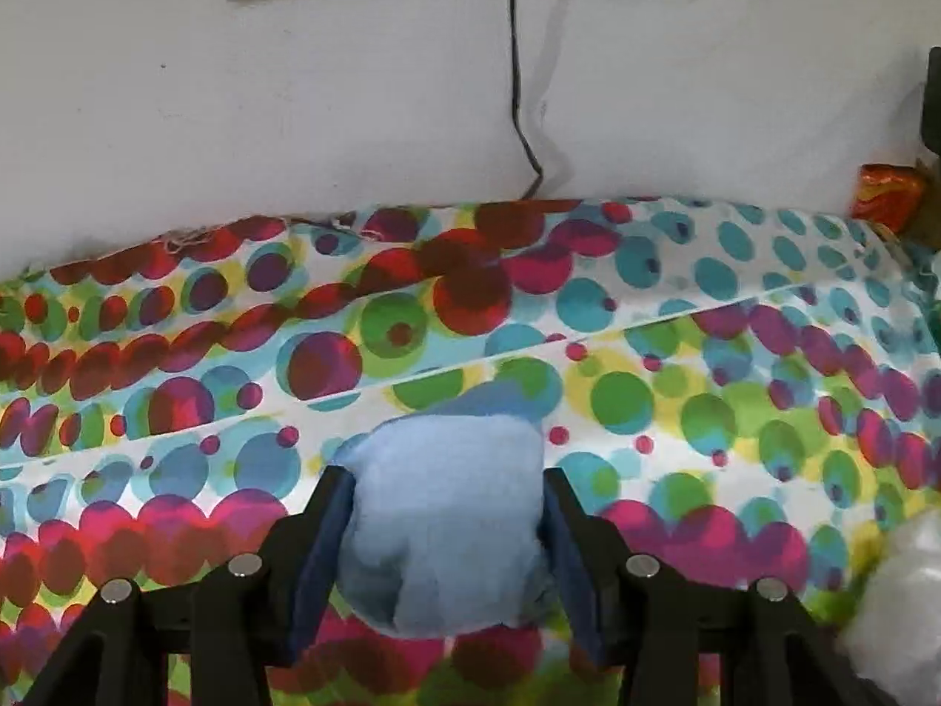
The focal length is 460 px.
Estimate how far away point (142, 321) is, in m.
0.18
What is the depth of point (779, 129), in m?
0.17
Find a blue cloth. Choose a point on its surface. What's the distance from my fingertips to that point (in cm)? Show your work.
Where the fingertips would meet: pixel (441, 472), depth ≈ 13.1 cm
Blue cloth: pixel (451, 510), depth ≈ 10.0 cm
Ahead = object depth - fingertip depth = 10.0 - 13.1 = -3.1 cm
Right of the fingertips ≈ 0.2 cm
Down from the fingertips ≈ 0.1 cm
Total distance = √(ahead² + right² + down²) = √((-3.1)² + 0.2² + 0.1²) = 3.1 cm
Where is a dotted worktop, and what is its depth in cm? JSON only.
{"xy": [711, 377], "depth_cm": 15.2}
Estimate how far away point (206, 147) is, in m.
0.17
